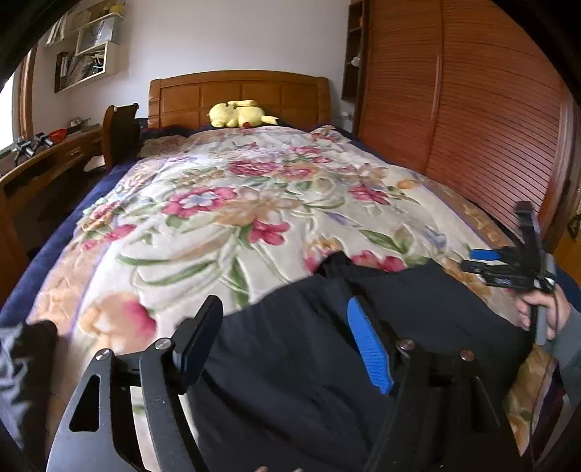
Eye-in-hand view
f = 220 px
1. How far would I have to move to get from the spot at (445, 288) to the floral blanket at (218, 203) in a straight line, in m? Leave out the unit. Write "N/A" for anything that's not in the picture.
0.543
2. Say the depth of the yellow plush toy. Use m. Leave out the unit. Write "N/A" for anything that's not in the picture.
1.271
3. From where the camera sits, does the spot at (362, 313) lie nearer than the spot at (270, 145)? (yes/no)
yes
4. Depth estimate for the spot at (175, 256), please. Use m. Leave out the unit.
0.381
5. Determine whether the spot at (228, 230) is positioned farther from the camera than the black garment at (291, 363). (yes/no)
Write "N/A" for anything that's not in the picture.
yes
